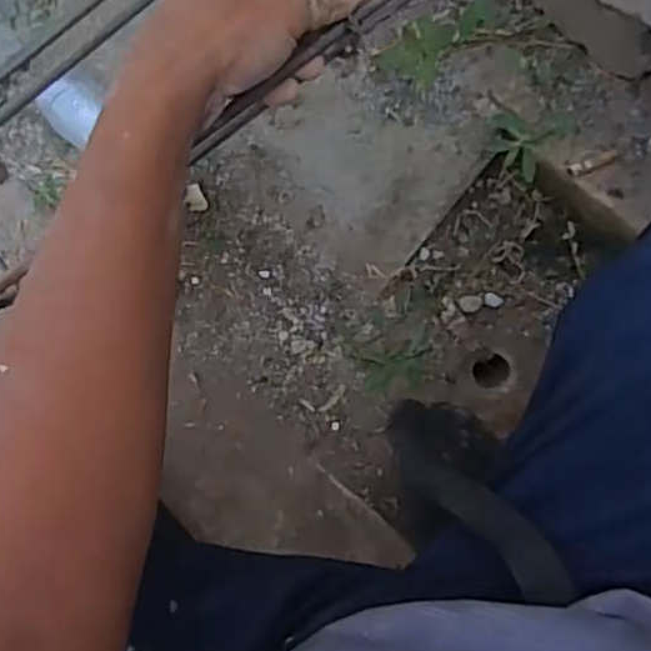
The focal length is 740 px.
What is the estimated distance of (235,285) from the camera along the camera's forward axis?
0.676m

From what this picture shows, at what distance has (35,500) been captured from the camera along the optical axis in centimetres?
25.3

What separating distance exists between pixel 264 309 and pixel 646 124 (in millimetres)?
340

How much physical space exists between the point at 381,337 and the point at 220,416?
6.38 inches

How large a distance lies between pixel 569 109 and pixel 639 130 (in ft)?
0.175

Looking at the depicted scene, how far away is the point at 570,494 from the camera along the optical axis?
0.396 m

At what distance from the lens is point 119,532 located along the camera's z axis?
11.06 inches

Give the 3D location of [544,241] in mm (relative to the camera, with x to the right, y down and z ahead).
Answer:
(180, -73, 650)

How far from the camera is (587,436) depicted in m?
0.393

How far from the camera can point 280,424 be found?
0.674m

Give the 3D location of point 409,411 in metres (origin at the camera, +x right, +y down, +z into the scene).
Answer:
(0.067, 0.072, 0.659)

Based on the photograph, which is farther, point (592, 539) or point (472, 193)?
point (472, 193)

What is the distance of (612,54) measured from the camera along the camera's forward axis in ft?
1.808

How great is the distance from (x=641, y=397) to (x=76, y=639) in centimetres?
27.4

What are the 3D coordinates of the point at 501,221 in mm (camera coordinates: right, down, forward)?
(147, -92, 656)

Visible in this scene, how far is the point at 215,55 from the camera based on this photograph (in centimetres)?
31.4

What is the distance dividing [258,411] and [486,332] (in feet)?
0.700

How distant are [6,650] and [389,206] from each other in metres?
0.460

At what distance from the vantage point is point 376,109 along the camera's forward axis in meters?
0.592
